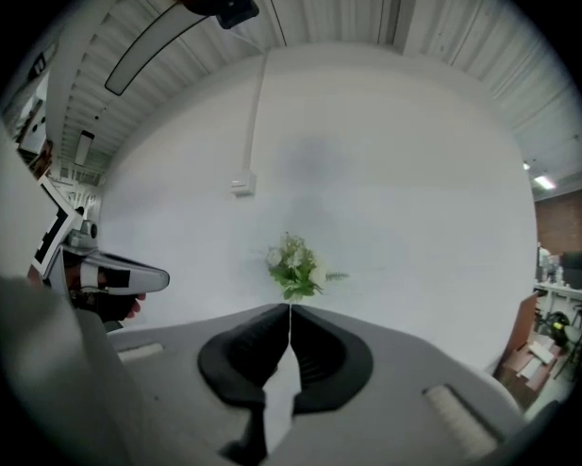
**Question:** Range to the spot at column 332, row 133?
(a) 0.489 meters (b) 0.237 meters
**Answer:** a

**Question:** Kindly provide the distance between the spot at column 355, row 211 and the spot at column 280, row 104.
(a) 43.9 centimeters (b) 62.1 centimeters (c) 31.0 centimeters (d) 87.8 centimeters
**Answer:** b

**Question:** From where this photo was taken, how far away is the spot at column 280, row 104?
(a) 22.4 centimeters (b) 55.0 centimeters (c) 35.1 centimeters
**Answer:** b

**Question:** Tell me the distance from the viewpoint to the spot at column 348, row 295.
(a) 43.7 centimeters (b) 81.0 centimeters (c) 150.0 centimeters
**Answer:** a

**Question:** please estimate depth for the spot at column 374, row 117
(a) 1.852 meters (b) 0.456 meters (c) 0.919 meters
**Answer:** b

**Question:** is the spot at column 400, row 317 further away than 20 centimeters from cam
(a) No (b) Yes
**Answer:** b

